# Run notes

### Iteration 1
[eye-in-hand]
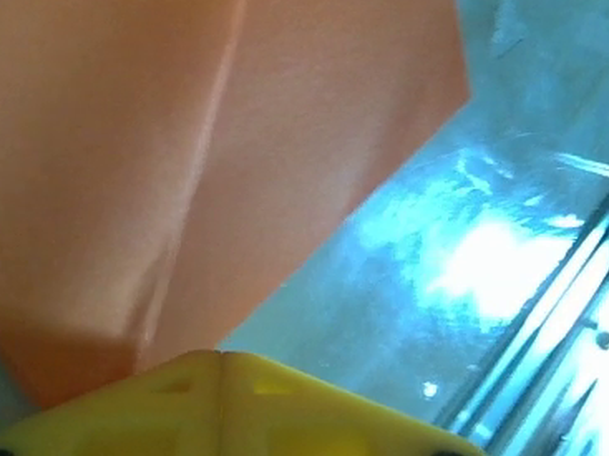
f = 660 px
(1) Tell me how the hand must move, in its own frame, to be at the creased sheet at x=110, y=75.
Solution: 1.3 cm left, 4.7 cm up, 0.1 cm forward.

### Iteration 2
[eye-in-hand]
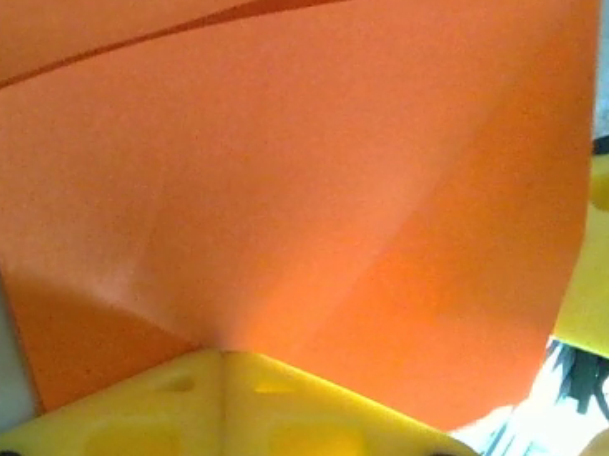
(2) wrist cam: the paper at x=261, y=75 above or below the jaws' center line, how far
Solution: 4.6 cm up.

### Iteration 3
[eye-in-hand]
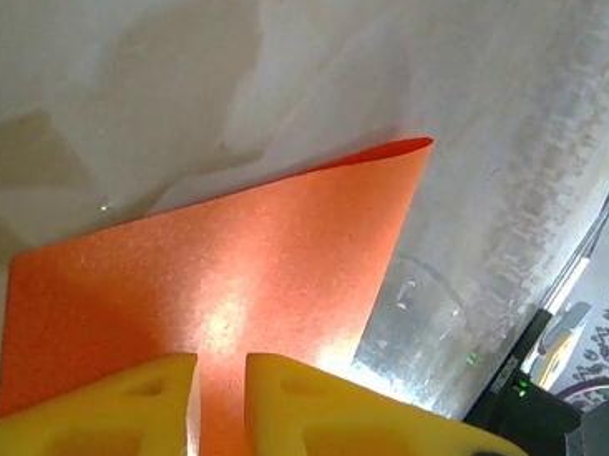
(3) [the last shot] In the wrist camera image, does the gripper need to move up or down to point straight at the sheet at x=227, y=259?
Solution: Up.
